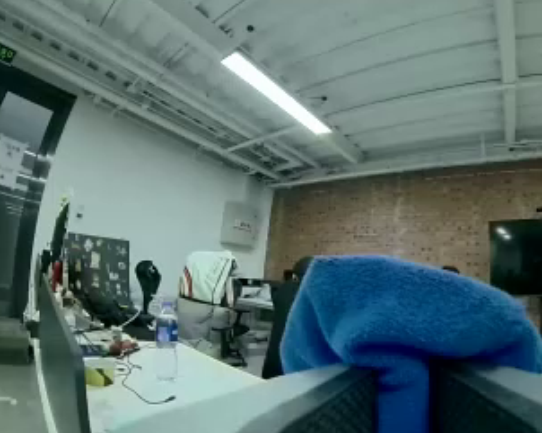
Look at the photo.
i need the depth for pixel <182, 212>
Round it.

approx. 3.73m

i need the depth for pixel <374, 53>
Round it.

approx. 1.92m

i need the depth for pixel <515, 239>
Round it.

approx. 1.71m

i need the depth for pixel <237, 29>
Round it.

approx. 2.07m

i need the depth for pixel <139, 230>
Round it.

approx. 3.36m

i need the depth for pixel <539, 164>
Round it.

approx. 1.92m

